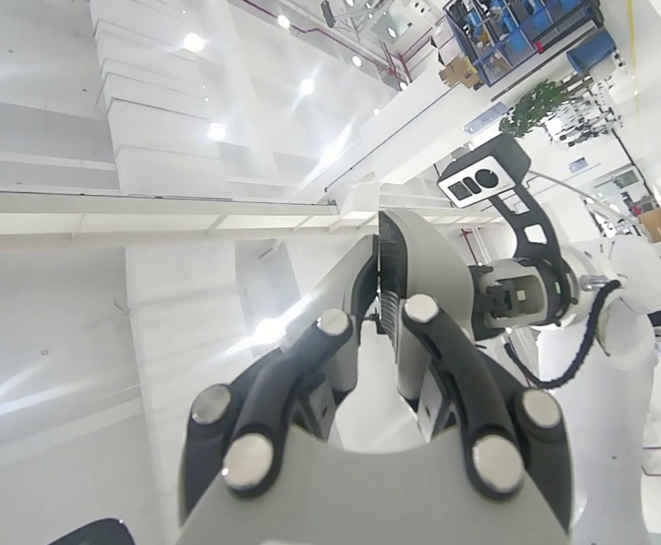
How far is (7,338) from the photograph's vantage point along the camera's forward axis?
416.3 centimetres

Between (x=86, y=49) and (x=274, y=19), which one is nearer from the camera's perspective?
(x=86, y=49)

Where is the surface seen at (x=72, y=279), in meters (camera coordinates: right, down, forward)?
(-2.993, 0.021, 4.465)

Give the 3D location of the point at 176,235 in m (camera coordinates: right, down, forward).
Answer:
(-2.225, -0.595, 5.238)

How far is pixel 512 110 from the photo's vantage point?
4705 mm

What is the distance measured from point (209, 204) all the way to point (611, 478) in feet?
16.351

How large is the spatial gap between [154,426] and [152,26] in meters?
5.189

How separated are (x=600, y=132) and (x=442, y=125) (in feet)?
9.586

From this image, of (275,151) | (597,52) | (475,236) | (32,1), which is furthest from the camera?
(475,236)

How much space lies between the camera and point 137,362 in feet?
15.547

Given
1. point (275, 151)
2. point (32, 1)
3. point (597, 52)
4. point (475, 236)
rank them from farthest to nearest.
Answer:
point (475, 236) > point (275, 151) > point (32, 1) > point (597, 52)

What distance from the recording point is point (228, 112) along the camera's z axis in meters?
5.249

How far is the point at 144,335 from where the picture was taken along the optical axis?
4.935 m

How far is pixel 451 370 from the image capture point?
0.076 m

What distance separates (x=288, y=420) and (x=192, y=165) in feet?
16.864

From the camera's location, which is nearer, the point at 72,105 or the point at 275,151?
the point at 72,105

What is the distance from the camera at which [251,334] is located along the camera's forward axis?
6017 millimetres

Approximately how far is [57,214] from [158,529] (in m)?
3.801

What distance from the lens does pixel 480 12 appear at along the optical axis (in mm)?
3704

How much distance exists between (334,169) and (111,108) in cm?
358.5

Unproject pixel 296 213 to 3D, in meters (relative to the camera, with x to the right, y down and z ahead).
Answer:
(-0.552, -1.099, 6.003)

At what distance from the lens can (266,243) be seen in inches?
256.60

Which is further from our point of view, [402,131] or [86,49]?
[402,131]
